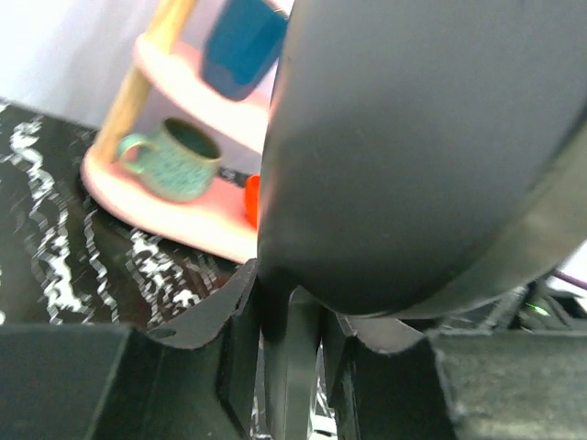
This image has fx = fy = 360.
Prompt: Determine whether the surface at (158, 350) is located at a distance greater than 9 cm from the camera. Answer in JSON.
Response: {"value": false}

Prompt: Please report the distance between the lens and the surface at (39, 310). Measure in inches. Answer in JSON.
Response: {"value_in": 12}

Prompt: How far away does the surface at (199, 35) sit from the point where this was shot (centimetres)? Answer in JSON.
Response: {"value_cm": 51}

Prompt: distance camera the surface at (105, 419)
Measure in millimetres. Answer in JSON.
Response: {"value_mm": 33}

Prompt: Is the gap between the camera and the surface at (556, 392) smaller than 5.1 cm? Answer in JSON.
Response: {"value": true}

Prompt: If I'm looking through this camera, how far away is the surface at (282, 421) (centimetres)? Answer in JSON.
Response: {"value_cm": 11}

